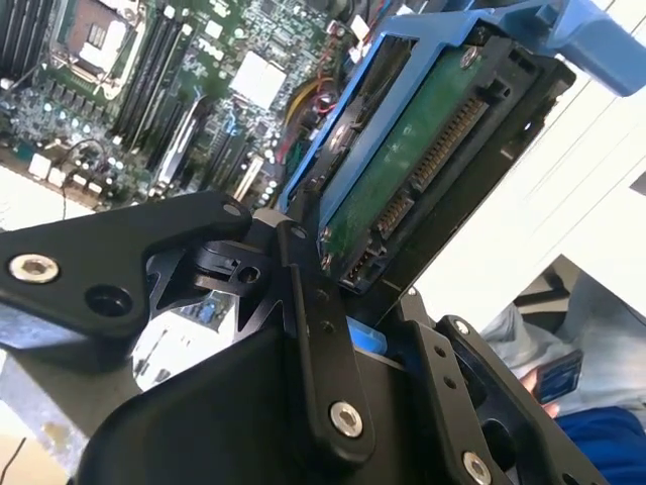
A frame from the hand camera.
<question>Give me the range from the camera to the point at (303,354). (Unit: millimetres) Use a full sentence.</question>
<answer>Seen from the camera, the point at (303,354) lies at a depth of 75 mm.</answer>
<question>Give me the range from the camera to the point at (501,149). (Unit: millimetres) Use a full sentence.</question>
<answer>Seen from the camera, the point at (501,149) lies at a depth of 95 mm.</answer>
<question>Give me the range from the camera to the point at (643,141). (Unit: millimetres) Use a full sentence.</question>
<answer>Seen from the camera, the point at (643,141) lies at a depth of 486 mm.</answer>
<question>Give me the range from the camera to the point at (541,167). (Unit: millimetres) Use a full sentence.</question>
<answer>Seen from the camera, the point at (541,167) lies at a depth of 499 mm.</answer>
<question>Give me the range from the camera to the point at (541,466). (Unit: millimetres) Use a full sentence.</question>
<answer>Seen from the camera, the point at (541,466) lies at a depth of 84 mm.</answer>
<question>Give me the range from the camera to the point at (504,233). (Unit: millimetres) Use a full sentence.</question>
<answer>Seen from the camera, the point at (504,233) lies at a depth of 544 mm.</answer>
